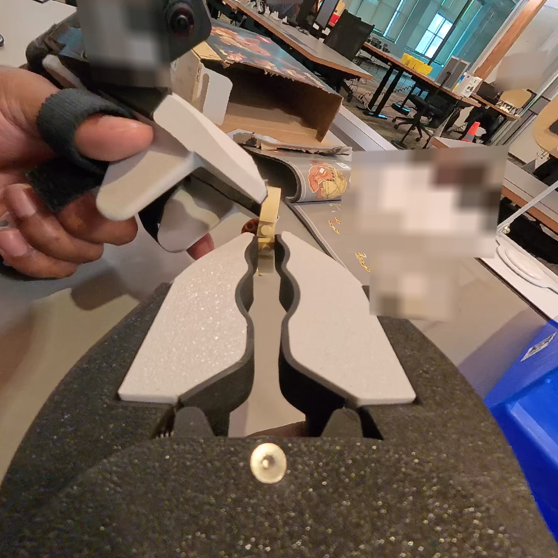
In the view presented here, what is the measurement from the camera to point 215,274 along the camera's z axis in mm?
99

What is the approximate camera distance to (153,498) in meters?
0.047

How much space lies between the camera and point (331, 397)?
0.224 ft

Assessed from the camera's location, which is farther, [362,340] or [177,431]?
[362,340]

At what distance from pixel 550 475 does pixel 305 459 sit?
0.711 feet

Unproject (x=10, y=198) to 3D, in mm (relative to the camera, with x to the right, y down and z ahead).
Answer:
(-128, -38, 134)

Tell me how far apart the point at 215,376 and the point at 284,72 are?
20.75 inches

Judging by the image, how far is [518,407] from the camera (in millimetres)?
197

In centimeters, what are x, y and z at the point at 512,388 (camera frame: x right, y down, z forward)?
(16.0, 7.4, 22.0)

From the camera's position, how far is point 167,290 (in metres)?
0.091

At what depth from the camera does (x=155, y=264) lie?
0.223 m

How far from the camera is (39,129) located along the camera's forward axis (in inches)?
4.59

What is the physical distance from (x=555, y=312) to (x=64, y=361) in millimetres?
555

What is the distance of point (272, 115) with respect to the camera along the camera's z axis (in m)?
0.519

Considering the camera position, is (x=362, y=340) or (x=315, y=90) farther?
(x=315, y=90)

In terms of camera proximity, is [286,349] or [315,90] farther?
[315,90]

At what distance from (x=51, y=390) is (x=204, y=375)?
0.132 m
